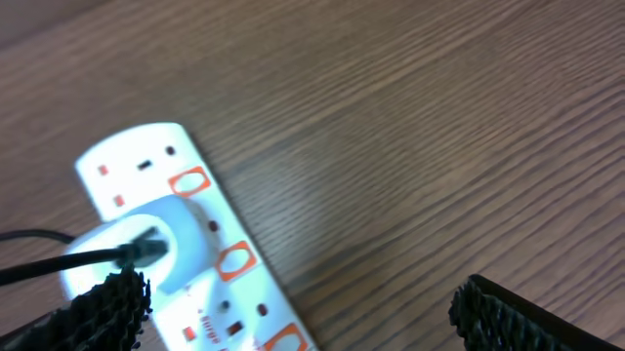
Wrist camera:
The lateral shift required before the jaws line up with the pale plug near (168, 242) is 2.5 inches left.
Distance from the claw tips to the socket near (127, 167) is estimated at 5.8 inches.
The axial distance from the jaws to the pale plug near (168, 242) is 1.8 inches.
